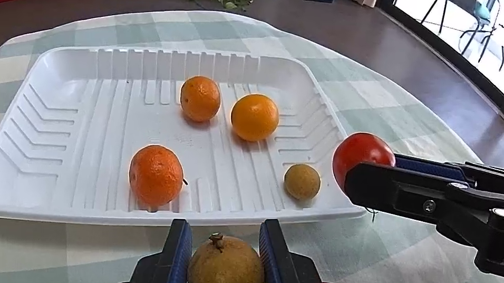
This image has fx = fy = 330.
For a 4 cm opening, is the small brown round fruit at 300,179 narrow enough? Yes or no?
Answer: yes
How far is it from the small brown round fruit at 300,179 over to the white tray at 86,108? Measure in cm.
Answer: 19.5
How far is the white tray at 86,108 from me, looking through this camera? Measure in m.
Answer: 0.276
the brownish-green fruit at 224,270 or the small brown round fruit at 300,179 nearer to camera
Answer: brownish-green fruit
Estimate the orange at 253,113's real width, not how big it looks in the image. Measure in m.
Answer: 0.039
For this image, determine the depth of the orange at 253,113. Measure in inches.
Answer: 10.0
